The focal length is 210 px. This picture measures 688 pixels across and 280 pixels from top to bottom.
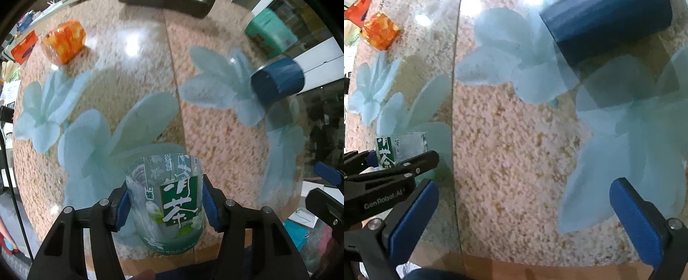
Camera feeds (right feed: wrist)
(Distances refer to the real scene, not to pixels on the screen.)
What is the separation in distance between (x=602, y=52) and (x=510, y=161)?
0.146 m

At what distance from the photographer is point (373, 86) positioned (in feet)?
1.021

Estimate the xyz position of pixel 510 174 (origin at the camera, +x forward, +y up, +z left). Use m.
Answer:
(0.220, -0.037, 0.006)

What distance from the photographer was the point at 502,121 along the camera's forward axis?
0.224 meters

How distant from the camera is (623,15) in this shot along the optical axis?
0.130m

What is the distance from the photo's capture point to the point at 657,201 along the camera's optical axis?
0.169m

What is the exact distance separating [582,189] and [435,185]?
0.143 meters

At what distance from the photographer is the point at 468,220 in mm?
237

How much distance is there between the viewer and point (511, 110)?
220 mm

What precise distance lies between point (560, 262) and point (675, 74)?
24.2 centimetres

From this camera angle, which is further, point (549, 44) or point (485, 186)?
point (485, 186)

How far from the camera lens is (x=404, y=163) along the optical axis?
0.560ft

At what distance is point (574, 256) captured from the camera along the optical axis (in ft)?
0.641

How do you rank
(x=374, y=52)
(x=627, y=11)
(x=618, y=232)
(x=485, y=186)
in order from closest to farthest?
(x=627, y=11) → (x=618, y=232) → (x=485, y=186) → (x=374, y=52)

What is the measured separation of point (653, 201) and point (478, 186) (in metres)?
0.193

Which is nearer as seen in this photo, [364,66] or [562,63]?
[562,63]

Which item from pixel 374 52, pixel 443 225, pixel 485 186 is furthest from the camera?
pixel 374 52

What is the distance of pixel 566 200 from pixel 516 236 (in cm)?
7.1

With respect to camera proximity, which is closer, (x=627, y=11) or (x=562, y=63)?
(x=627, y=11)

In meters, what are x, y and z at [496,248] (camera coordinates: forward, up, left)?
(0.224, -0.130, 0.024)

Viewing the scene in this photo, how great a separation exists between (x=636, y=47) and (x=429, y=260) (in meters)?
0.399

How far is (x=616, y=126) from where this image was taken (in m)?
0.186

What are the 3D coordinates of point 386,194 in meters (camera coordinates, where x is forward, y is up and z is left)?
(0.127, -0.042, 0.095)
